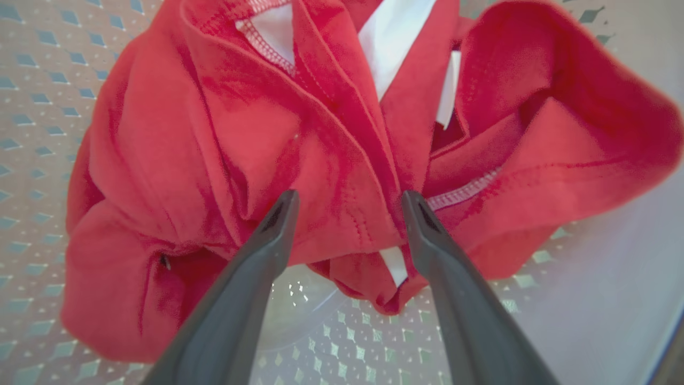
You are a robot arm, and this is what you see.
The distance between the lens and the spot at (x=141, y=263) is 10 cm.
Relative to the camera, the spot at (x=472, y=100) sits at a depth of 10 cm.
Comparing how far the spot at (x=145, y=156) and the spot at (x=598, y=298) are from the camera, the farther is the spot at (x=145, y=156).
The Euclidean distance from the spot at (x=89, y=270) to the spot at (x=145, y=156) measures 5 cm.
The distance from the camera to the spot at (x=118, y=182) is 10 cm.
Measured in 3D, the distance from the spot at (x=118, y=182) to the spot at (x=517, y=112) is 15 cm.
